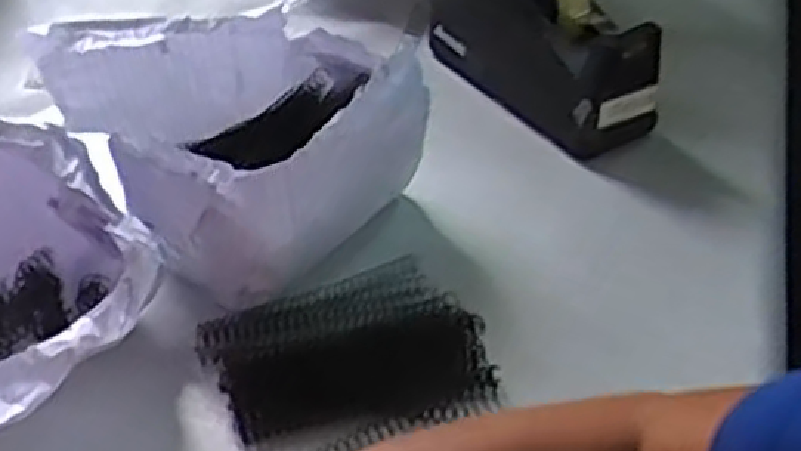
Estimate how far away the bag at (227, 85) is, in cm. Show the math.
Opposite edges: (43, 87), (427, 87)
Real span ≈ 25.4 cm
Span in pixels = 427 - 43 = 384 px
Focal length ≈ 1020 px
Distance from the camera = focal length × real span / span in pixels = 1020 × 25.4 / 384 = 67.5 cm
